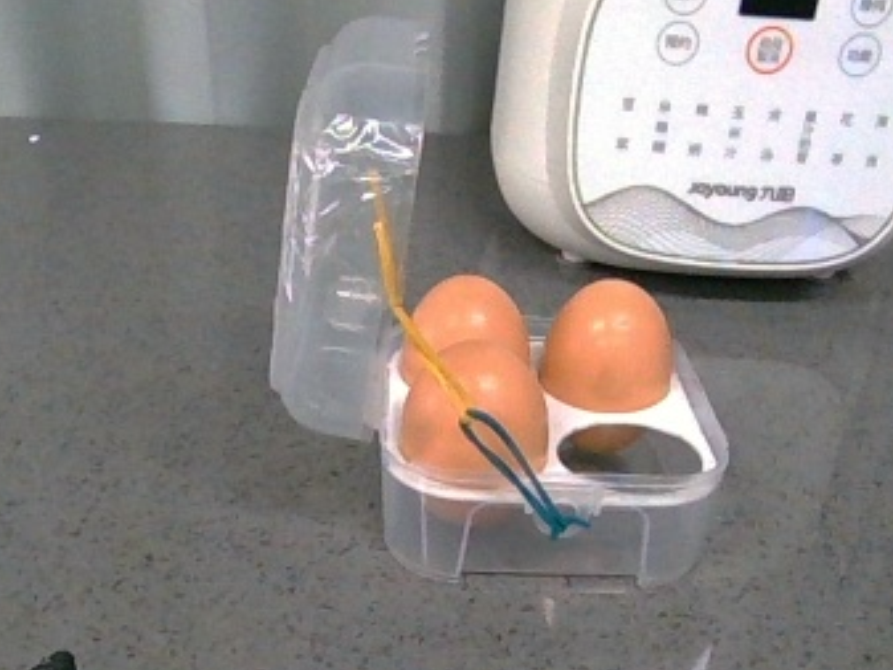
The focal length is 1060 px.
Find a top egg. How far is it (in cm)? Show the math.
Location: (610, 337)
Edge pixels: (547, 345), (671, 345)
Size in the image = 671 − 547 = 124 px
Real size ≈ 3.9 cm
Depth = focal length × real size ÷ size in the image = 1060 × 3.9 ÷ 124 = 33.3 cm
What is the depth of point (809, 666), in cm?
28.8
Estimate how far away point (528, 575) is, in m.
0.313
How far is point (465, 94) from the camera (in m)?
0.711
